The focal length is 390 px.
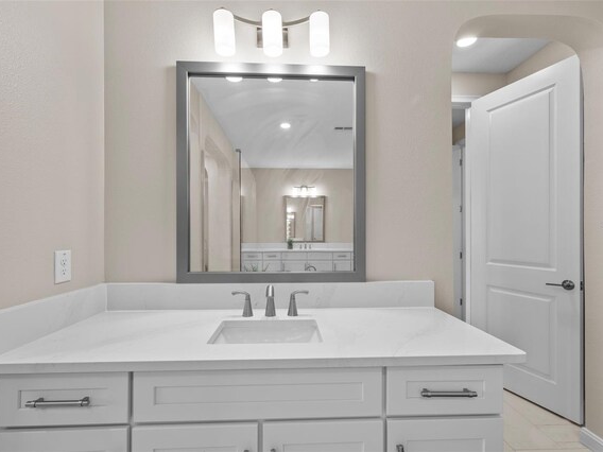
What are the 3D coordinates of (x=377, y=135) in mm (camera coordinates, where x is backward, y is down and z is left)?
(-1754, -412, -344)

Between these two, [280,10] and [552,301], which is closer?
[280,10]

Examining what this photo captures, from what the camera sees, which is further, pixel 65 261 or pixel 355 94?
pixel 355 94

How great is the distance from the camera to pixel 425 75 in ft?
5.80

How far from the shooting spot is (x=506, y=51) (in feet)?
9.66

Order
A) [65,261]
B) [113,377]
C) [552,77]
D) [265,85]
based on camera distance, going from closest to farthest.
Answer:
[113,377] < [65,261] < [265,85] < [552,77]

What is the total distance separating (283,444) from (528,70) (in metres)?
3.26

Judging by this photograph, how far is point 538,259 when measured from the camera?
2393mm

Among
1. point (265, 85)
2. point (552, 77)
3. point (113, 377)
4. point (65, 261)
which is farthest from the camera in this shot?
point (552, 77)

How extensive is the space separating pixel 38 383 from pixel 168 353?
34 centimetres

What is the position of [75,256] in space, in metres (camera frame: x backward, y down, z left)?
(-1.47, 0.12, 0.86)

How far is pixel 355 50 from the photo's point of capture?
68.8 inches

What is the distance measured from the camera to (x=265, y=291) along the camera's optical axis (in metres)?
1.65

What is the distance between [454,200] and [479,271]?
5.90 feet

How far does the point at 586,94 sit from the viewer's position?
2.04 metres

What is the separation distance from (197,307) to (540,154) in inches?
86.2

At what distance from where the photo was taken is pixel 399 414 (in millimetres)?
1100

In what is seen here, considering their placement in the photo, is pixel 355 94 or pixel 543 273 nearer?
pixel 355 94

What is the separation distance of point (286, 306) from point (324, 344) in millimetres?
531

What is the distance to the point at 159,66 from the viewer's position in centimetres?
170

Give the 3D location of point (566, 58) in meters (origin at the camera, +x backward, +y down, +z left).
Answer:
(-2.42, -1.04, -1.65)

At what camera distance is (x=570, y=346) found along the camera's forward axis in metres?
2.26

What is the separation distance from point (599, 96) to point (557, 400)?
1.75 metres
